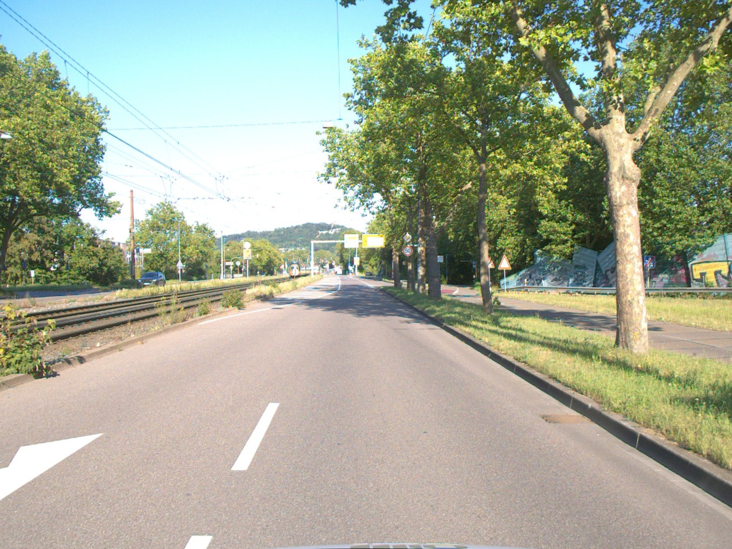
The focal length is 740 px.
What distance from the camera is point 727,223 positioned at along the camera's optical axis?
49793 millimetres

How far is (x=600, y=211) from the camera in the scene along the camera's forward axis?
6483cm

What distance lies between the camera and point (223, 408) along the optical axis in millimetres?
8293

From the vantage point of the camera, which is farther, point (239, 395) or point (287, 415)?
point (239, 395)

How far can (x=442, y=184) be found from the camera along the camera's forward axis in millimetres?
37674

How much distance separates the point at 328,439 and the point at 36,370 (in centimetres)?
531

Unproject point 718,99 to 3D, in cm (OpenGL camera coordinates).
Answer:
(721, 341, -1507)

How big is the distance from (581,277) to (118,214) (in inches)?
1620

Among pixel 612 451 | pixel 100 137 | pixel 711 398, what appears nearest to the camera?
pixel 612 451

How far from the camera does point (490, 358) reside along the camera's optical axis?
1353 centimetres

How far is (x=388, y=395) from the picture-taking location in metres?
9.40

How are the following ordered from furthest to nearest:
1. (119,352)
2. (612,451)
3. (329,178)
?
(329,178)
(119,352)
(612,451)

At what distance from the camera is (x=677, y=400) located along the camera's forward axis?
24.9 feet

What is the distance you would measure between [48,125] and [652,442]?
51.7 metres

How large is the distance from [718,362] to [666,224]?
4099cm

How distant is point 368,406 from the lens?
8.50 meters

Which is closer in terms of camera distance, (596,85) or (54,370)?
(54,370)

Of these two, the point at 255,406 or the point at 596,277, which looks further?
the point at 596,277

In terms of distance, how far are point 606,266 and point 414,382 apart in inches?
2023

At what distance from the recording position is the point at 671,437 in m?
6.46

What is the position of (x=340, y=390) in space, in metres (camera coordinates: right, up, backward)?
(-0.34, -1.44, -9.70)

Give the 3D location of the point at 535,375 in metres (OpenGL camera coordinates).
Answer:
(2.45, -1.39, -10.68)

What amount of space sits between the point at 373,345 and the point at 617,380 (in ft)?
24.8
